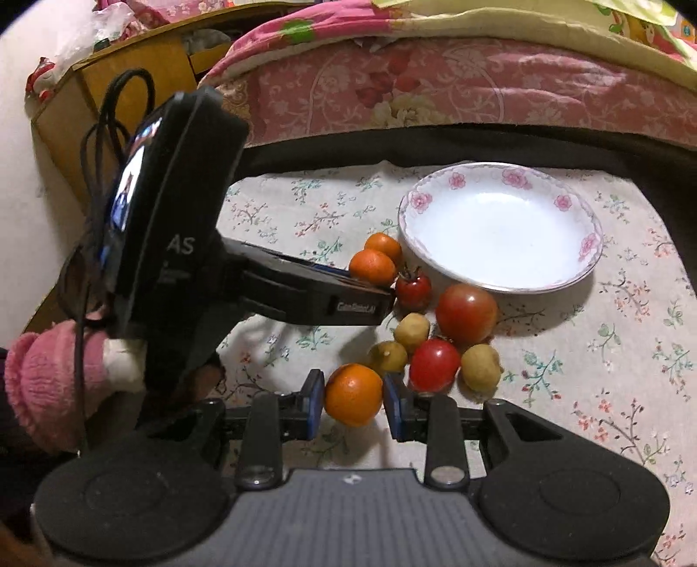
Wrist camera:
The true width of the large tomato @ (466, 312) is 4.5 centimeters.
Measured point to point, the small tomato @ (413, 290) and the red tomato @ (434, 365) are 6.4 centimeters apart.
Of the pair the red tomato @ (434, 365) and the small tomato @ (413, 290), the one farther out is the small tomato.
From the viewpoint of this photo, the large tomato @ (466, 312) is 21.0 centimeters away.
